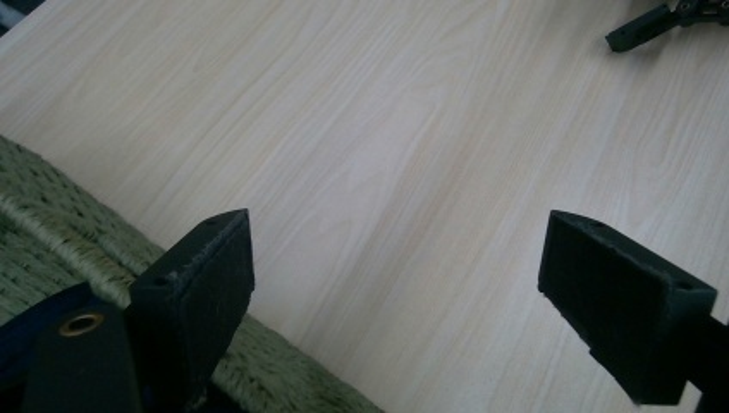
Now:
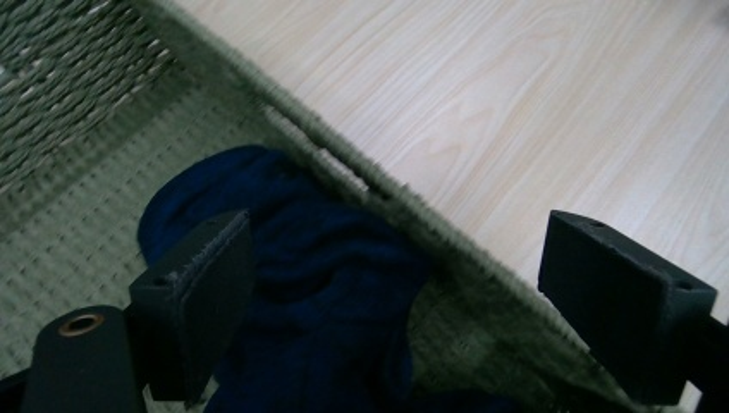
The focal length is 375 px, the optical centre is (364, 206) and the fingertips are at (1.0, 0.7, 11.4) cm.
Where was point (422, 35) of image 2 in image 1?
[303, 99]
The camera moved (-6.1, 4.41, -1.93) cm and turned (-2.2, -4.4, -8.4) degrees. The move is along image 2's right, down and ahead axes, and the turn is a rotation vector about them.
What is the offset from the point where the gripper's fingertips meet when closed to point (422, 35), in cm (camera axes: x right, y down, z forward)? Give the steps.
Match in image 1: (303, 99)
Lens distortion: small
With the camera's turn undone = (303, 99) rotated by (2.2, 4.4, 8.4) degrees = (349, 78)
Disparity in x = 349 − 422 = -73 px
Pixels from centre = 349 − 364 = -15 px
Depth = (focal length × move right − pixels from centre × move ahead) ÷ disparity = (375 × (-6.1) − (-15) × (-1.93)) ÷ (-73) = (-2287.5 − 28.95) ÷ (-73) = -2316.45 ÷ (-73) = 31.7 cm
Right of the camera ≈ 4.9 cm
Down from the camera ≈ -14.7 cm
From the fingertips = (right, down, depth) − fingertips = (4.9, -14.7, 31.7) − (1.0, 0.7, 11.4) = (3.9, -15.4, 20.3) cm
Between the fingers? no
